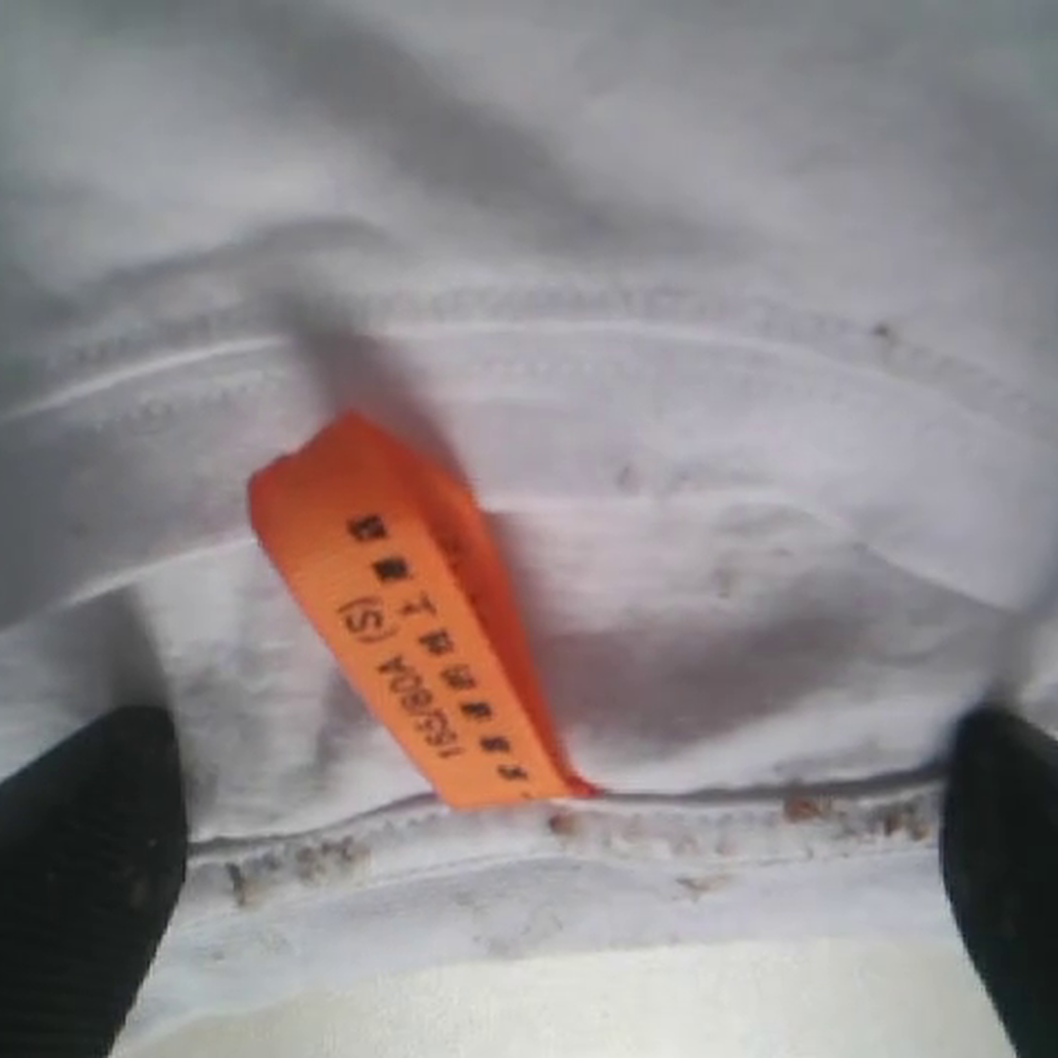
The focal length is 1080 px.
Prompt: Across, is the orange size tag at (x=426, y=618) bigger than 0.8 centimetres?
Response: yes

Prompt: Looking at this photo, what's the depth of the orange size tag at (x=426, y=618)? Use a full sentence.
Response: The orange size tag at (x=426, y=618) appears at a camera distance of 9.7 centimetres.

